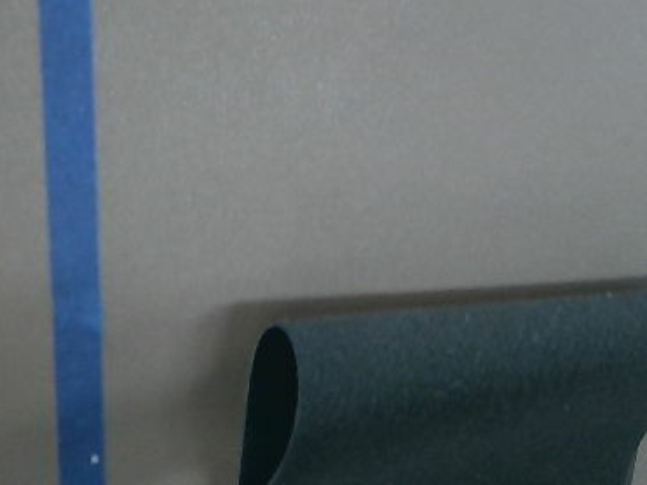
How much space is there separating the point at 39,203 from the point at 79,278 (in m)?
0.02

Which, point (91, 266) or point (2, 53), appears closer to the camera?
point (2, 53)

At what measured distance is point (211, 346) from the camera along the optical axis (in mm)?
200

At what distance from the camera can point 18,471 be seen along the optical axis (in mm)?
184

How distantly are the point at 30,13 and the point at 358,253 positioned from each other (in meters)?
0.10

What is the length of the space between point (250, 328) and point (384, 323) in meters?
0.03

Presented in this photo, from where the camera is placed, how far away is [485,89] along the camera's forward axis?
0.22m

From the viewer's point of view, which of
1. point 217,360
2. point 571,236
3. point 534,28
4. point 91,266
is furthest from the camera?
point 571,236

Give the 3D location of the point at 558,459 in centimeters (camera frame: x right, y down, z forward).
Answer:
(7.6, 7.0, 26.1)

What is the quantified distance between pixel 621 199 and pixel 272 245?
13.1 cm

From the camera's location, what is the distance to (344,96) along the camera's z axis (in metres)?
0.20

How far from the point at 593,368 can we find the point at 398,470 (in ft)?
0.21

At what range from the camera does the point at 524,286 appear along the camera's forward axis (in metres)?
0.25

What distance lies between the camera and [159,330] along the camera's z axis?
0.19 m

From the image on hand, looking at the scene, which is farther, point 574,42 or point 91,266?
point 574,42

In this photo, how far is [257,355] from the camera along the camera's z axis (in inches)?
7.90

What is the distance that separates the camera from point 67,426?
0.19 meters

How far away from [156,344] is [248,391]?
27 mm

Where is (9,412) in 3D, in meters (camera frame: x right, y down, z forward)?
(-0.067, 0.036, 0.179)

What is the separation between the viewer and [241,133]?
0.617ft

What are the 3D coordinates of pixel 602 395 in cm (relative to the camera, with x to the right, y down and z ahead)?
(8.4, 4.6, 24.4)

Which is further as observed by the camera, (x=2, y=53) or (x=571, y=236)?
(x=571, y=236)

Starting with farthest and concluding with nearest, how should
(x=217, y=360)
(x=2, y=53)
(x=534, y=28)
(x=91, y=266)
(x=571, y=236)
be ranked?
(x=571, y=236) → (x=534, y=28) → (x=217, y=360) → (x=91, y=266) → (x=2, y=53)
